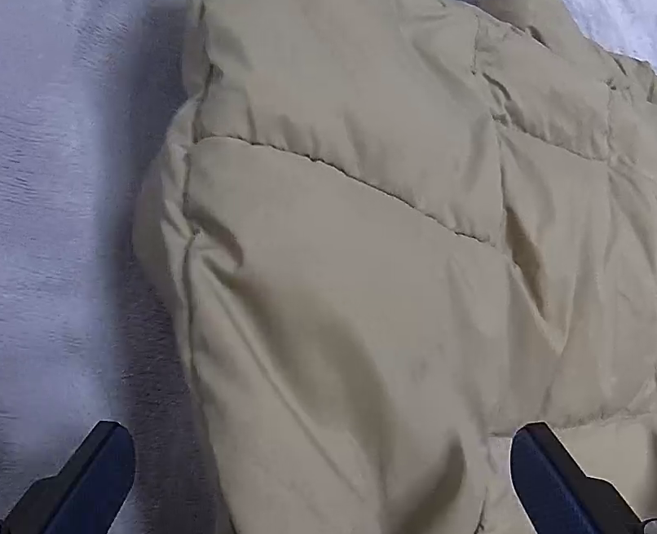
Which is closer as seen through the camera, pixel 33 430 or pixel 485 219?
pixel 33 430

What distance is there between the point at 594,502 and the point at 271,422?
64 millimetres

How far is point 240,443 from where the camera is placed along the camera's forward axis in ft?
0.30

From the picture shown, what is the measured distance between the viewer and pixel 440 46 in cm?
16.3

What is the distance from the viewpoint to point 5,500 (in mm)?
109

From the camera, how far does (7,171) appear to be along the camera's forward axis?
0.12m

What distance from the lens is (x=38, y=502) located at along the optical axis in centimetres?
7.1

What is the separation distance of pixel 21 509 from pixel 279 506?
51 mm

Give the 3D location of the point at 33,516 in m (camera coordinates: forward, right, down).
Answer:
(0.067, -0.050, 0.042)

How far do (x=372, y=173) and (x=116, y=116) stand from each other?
0.08 m

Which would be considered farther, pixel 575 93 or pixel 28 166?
pixel 575 93

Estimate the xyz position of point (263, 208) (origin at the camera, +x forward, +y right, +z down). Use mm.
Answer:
(99, -13, -12)

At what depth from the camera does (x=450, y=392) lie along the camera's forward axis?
128 mm

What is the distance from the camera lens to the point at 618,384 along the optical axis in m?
0.18

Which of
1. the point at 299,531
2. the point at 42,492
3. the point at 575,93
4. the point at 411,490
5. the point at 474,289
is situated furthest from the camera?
the point at 575,93

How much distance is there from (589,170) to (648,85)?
0.785ft

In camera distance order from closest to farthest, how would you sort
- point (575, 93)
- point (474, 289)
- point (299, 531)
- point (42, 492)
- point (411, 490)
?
point (42, 492), point (299, 531), point (411, 490), point (474, 289), point (575, 93)

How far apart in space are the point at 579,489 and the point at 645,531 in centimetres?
1.6

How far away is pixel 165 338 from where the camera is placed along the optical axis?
0.14 metres

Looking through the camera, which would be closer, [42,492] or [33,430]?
[42,492]

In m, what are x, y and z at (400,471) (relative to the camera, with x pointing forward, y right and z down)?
(0.115, 0.018, 0.050)

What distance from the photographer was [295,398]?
100mm

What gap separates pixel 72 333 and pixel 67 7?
10.2 cm
